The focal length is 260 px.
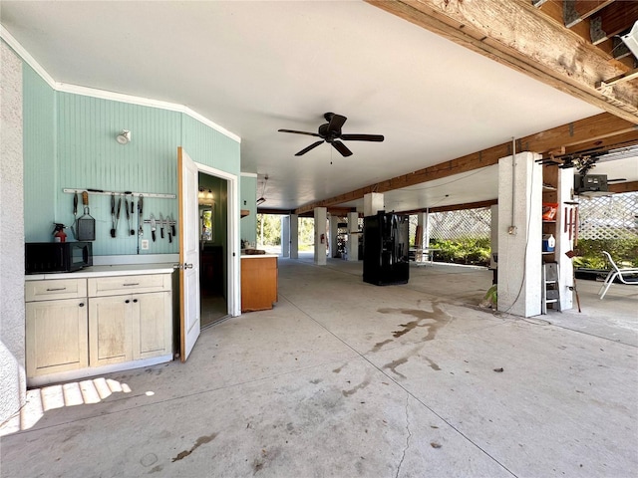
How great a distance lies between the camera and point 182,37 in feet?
6.46

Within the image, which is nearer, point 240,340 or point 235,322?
point 240,340

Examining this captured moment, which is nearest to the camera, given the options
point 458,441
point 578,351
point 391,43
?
point 458,441

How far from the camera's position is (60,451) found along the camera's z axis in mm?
1441

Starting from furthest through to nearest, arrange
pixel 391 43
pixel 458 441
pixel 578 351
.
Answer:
pixel 578 351, pixel 391 43, pixel 458 441

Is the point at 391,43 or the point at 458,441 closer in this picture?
the point at 458,441

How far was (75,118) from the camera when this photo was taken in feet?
8.68

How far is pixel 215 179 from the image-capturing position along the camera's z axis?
6.14m

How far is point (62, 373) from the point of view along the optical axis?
6.97ft

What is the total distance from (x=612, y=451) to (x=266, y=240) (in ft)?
88.8

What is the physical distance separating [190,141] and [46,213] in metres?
1.54

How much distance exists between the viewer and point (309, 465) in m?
1.36

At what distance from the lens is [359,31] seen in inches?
75.2

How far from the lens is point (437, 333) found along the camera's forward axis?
127 inches

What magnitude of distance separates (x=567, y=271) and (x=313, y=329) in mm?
4198

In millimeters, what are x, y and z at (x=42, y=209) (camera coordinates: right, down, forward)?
(-2481, -264, 2369)

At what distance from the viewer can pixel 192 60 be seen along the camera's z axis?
223 centimetres

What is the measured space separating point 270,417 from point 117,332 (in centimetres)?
158

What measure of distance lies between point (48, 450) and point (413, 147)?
5.12 metres

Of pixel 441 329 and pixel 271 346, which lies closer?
pixel 271 346

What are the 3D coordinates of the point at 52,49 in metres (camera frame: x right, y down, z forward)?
(-2.12, -1.51, 2.10)

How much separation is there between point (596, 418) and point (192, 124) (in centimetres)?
446

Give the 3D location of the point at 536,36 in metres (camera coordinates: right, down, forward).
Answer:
(1.37, -1.27, 1.66)
